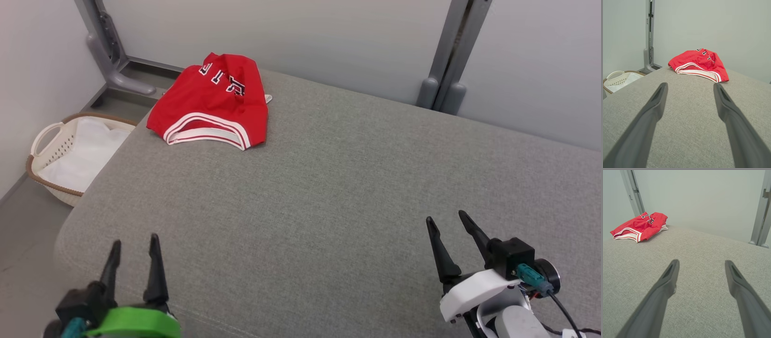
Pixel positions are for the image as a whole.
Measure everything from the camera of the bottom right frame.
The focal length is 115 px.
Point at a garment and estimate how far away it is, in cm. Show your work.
Position in the image: (638, 227)
Endpoints: (621, 238), (666, 216)
Apparent span = sqrt((666 - 621)^2 + (238 - 216)^2) = 50 px
True span: about 21.2 cm
Distance from the camera = focal length * true span / apparent span = 115 * 21.2 / 50 = 48.8 cm
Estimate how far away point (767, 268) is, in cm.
26.5
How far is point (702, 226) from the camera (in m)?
0.796
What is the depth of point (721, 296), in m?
0.209
